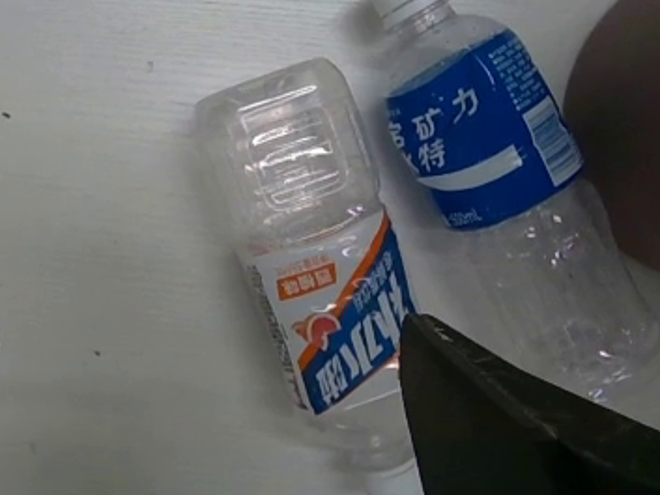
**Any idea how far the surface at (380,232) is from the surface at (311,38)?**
10.7 cm

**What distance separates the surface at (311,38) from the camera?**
34.9 cm

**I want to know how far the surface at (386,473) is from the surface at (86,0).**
25.4 cm

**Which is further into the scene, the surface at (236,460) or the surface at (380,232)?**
The surface at (236,460)

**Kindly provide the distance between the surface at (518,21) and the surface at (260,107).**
15.2 cm

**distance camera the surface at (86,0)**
32.5 cm

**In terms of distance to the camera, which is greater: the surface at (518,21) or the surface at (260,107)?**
The surface at (518,21)

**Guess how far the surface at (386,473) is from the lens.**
33.3 cm

